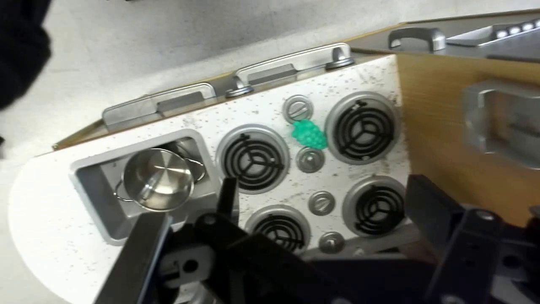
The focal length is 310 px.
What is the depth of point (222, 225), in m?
0.11
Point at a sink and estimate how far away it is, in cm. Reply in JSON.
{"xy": [96, 198], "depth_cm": 56.7}
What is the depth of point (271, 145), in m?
0.55
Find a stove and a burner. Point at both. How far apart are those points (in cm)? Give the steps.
Stove: pixel (295, 185), depth ≈ 57.7 cm
Burner: pixel (365, 131), depth ≈ 52.9 cm
Gap in the image plane ≈ 15.0 cm
Depth gap = 57.7 - 52.9 = 4.8 cm
Total distance = sqrt(gap in the image plane^2 + depth gap^2) = sqrt(15.0^2 + 4.8^2) = 15.7 cm
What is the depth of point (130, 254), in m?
0.10
